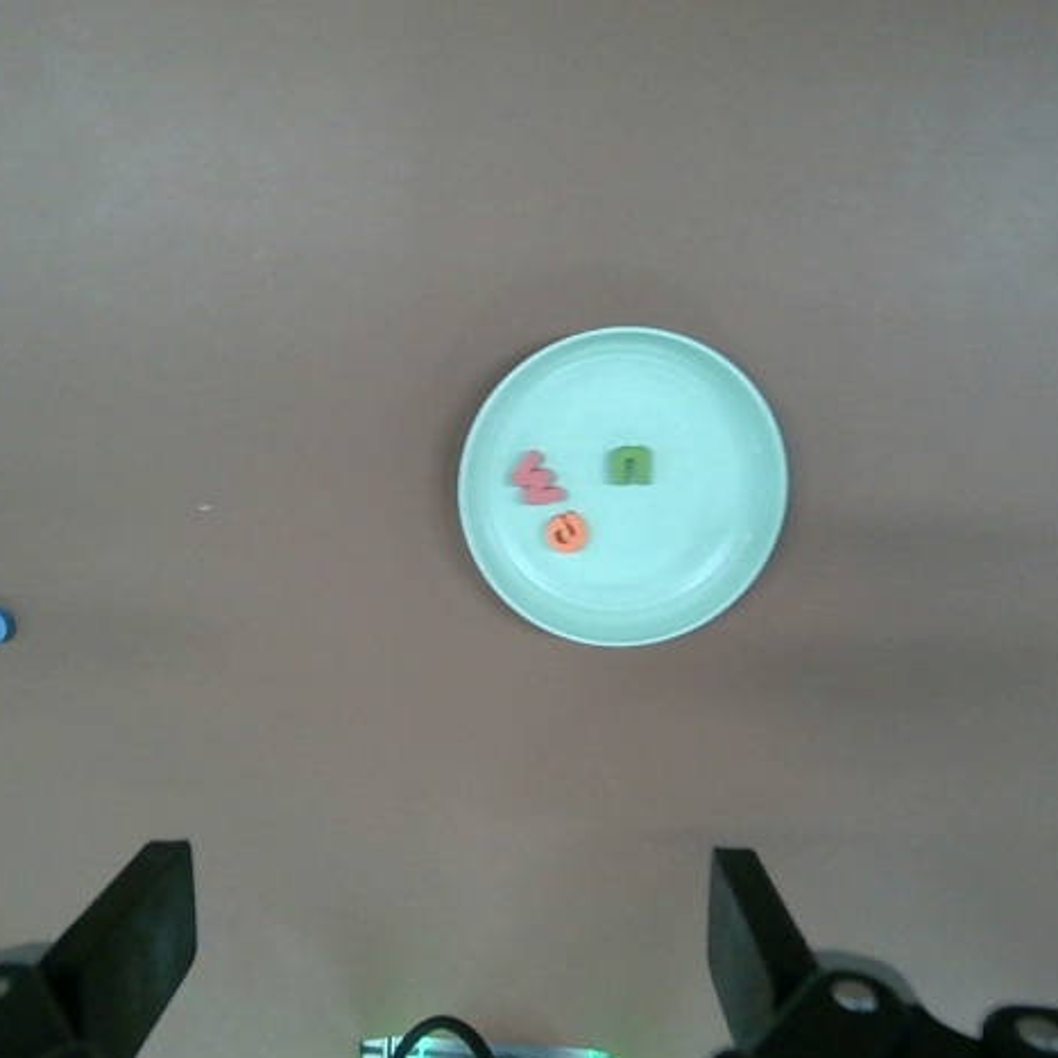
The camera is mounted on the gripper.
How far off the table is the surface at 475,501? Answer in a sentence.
It's 19 mm up.
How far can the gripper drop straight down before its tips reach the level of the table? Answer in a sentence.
I'd estimate 407 mm.
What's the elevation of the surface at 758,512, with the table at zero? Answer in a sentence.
Its height is 18 mm.
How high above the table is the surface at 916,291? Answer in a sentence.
Its height is 0 mm.
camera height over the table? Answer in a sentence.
It's 548 mm up.
